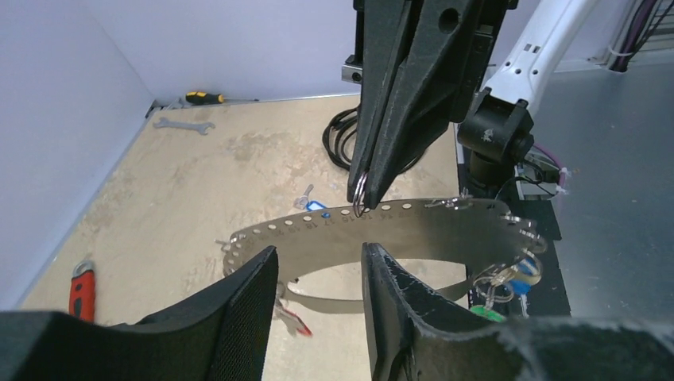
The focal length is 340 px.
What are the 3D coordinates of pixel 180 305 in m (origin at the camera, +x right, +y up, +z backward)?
(-0.041, -0.029, -0.086)

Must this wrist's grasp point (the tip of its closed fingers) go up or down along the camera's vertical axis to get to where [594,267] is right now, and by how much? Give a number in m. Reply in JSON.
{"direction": "down", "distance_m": 0.068}

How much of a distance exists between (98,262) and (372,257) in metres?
0.63

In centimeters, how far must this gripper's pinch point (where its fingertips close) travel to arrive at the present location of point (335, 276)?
35.0

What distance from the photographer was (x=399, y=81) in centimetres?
13.7

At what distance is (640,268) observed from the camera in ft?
1.34

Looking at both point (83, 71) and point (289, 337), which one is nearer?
point (289, 337)

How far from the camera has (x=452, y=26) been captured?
0.14 m

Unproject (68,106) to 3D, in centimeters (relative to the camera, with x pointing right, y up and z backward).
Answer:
(-54.6, 17.3, -67.3)

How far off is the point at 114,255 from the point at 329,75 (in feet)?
1.81

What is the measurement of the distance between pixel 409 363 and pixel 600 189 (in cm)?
54.4

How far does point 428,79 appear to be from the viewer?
0.450 ft

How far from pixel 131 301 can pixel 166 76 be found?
56.1 cm

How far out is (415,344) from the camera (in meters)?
0.07

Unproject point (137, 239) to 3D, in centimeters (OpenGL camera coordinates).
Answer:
(-36.1, -8.1, -59.9)

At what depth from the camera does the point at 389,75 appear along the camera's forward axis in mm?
139

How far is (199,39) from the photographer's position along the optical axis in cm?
73.9

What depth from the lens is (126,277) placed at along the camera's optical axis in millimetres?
554

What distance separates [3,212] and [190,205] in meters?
0.29

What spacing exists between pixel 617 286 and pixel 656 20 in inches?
18.76

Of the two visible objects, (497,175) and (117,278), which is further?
(117,278)

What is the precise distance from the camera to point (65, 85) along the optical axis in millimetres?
669

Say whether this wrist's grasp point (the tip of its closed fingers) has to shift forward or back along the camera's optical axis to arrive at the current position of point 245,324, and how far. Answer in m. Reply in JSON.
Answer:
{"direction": "back", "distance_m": 0.045}

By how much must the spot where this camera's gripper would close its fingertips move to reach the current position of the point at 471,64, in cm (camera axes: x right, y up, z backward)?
(7.2, 8.8, -1.9)

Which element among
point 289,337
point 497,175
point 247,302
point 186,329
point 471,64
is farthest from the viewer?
point 497,175

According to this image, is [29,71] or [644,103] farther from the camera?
[29,71]

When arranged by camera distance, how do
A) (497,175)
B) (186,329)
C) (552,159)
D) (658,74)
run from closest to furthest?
(186,329) → (497,175) → (552,159) → (658,74)
